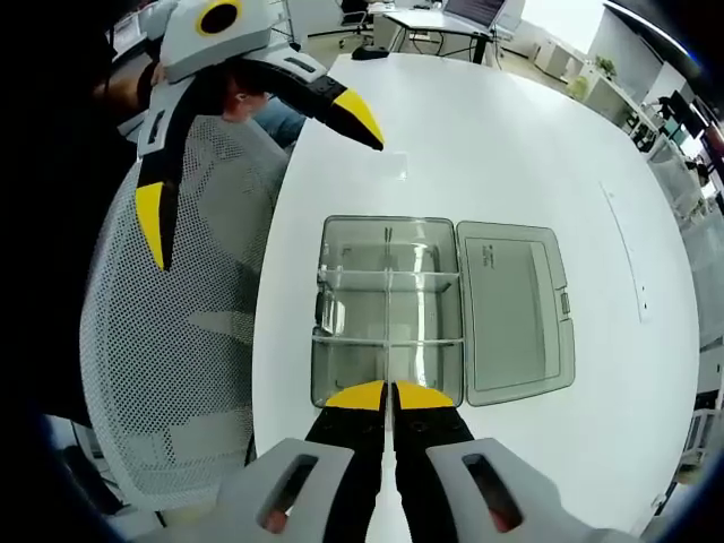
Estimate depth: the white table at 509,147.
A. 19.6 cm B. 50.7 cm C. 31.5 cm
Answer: C
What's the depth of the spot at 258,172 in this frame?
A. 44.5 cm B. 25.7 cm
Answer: B
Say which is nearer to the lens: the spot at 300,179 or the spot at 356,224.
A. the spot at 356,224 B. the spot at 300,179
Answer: A
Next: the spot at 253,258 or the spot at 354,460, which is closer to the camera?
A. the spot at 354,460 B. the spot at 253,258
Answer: A
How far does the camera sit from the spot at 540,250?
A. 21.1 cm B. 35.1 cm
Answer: A
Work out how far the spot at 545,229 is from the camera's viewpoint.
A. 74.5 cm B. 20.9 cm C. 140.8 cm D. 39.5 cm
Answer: B
